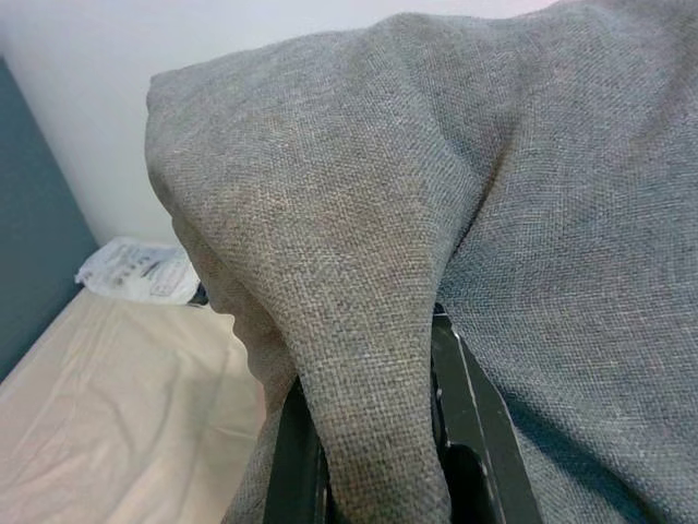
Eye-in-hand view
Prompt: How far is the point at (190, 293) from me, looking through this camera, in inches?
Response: 31.8

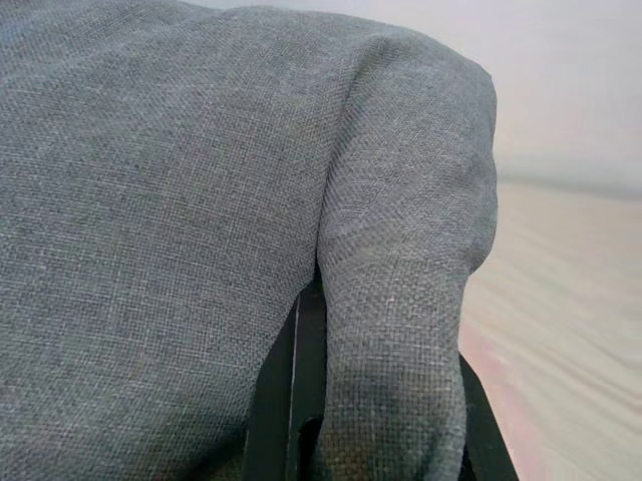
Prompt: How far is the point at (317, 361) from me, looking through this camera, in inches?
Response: 2.7

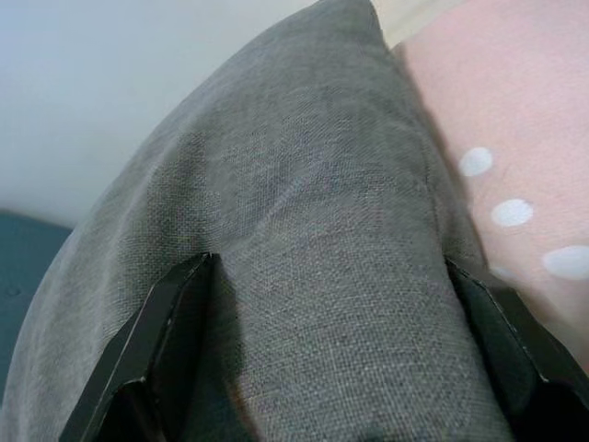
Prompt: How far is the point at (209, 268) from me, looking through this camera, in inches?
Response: 4.1

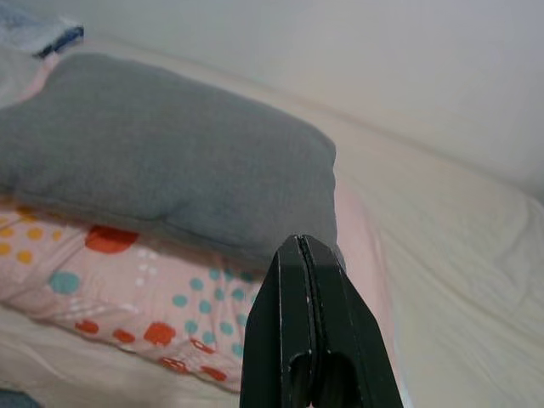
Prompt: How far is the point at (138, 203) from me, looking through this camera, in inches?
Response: 12.4

